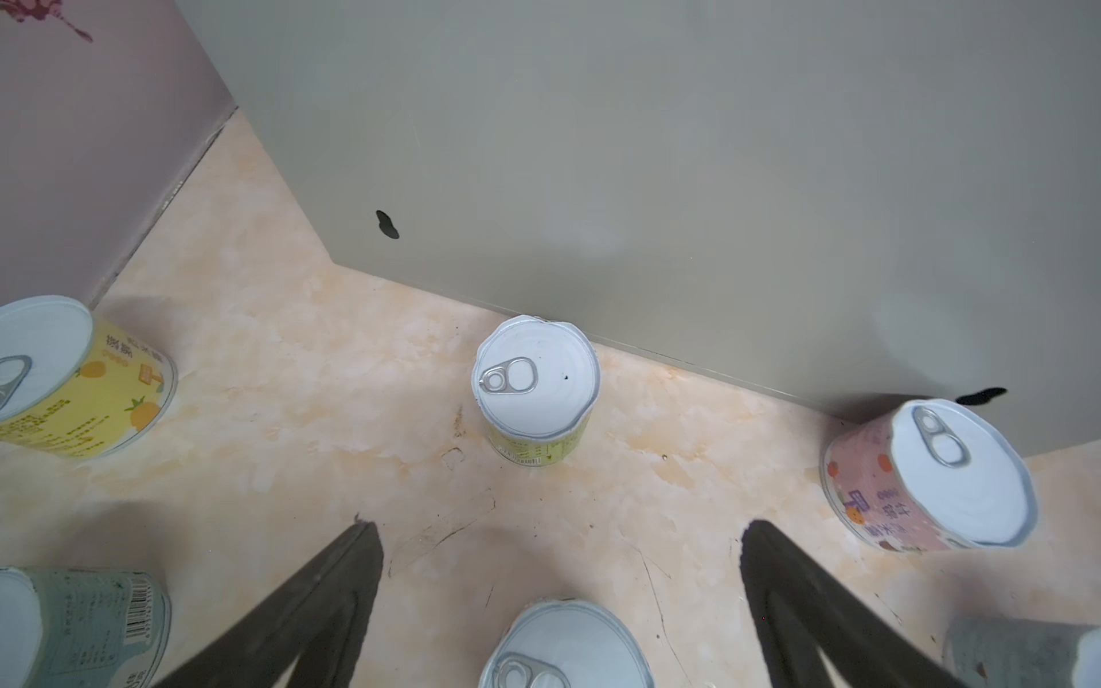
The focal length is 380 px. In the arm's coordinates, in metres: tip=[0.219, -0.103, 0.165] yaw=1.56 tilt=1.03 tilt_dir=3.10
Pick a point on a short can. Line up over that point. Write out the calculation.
Short can: at (537, 366)
Spot straight below the gripper: (540, 572)
Offset right in the picture: about -0.005 m
Offset up in the picture: about 0.095 m
Picture right, in the arm's axes = (cos(yaw), sin(yaw)) = (cos(1.56), sin(1.56)) = (0.011, 1.000)
Picture up, in the arm's axes = (-sin(yaw), cos(yaw)) = (-1.000, 0.011)
Move = offset right * picture right + offset up * picture up = -0.005 * (0.011, 1.000) + 0.095 * (-1.000, 0.011) = (-0.095, -0.004) m
Goal = tip + move = (0.219, -0.103) + (-0.095, -0.004) = (0.124, -0.107) m
Length of the move = sqrt((-0.095)^2 + (-0.004)^2) = 0.095 m
Lined up before the move (within 0.02 m)? 0.095 >= 0.02, so no
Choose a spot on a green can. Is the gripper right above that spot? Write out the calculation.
Green can: at (105, 622)
Spot straight below the gripper: (540, 572)
Offset right in the picture: about -0.204 m
Offset up in the picture: about -0.019 m
Picture right, in the arm's axes = (cos(yaw), sin(yaw)) = (cos(1.56), sin(1.56)) = (0.011, 1.000)
Picture up, in the arm's axes = (-sin(yaw), cos(yaw)) = (-1.000, 0.011)
Move = offset right * picture right + offset up * picture up = -0.204 * (0.011, 1.000) + (-0.019) * (-1.000, 0.011) = (0.017, -0.204) m
Goal = tip + move = (0.219, -0.103) + (0.017, -0.204) = (0.236, -0.307) m
Length of the move = sqrt(0.017^2 + (-0.204)^2) = 0.205 m
Lined up (within 0.02 m)? 0.205 >= 0.02, so no
